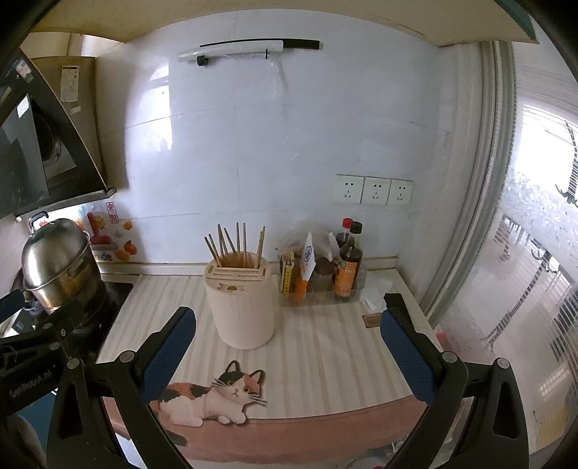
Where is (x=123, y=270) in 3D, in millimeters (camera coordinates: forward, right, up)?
(692, -639, -97)

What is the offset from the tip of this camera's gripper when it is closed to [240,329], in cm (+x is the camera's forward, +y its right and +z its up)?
(32.2, -10.4, -14.5)

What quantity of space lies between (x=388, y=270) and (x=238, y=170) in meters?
0.611

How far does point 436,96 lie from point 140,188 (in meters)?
0.922

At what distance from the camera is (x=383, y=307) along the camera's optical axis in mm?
599

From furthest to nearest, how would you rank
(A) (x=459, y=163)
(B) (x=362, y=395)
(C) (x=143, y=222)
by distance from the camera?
(C) (x=143, y=222) → (A) (x=459, y=163) → (B) (x=362, y=395)

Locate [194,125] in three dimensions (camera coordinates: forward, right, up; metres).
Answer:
(0.468, -0.236, 0.305)

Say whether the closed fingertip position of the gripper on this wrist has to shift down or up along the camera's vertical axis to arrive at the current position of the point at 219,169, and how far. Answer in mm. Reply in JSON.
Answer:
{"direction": "up", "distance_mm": 239}

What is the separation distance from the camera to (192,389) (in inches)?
15.49

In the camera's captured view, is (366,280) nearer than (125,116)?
No

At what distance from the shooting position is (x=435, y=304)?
65.1cm

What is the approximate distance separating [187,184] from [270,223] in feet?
0.867

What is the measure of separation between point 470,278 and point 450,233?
160mm

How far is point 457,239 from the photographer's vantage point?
1.718 feet

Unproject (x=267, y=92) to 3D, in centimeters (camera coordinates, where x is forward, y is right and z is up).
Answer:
(44.1, -4.8, 36.7)

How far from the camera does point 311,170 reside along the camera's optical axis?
56.5cm

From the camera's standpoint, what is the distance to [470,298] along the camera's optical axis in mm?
508

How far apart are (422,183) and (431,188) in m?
0.034

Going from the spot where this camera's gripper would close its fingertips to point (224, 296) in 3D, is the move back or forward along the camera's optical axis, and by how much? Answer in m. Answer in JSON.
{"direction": "forward", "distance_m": 0.271}

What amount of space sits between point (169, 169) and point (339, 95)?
0.489 meters

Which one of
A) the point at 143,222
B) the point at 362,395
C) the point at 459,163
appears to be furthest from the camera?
the point at 143,222

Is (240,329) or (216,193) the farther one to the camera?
(216,193)

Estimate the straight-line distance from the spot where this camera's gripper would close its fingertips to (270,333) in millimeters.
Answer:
428

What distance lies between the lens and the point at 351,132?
1.664 ft

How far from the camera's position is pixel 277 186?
586 mm

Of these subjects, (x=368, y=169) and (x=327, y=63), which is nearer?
(x=327, y=63)

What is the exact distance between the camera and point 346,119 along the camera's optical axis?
1.601ft
